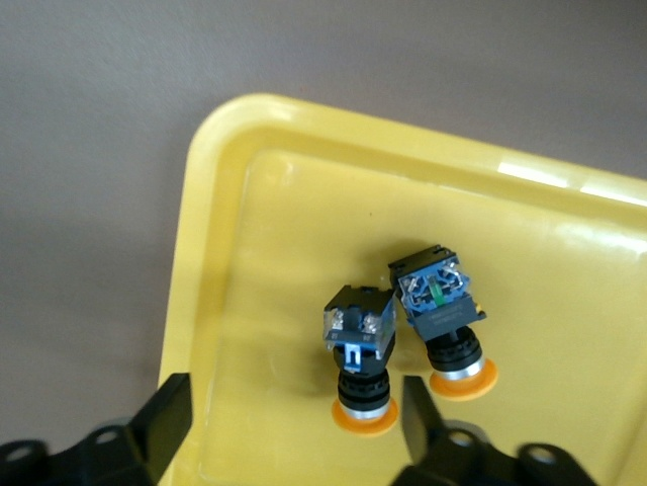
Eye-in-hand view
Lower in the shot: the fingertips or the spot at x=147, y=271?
The fingertips are lower in the shot.

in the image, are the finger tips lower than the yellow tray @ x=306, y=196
Yes.

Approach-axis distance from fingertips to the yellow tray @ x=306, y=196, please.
The forward distance from the fingertips along the gripper's axis to the yellow tray is 2.5 inches.

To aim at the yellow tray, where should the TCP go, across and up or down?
To center the yellow tray on the tool axis, the gripper moves 0.0 inches to the right and 3.1 inches up.

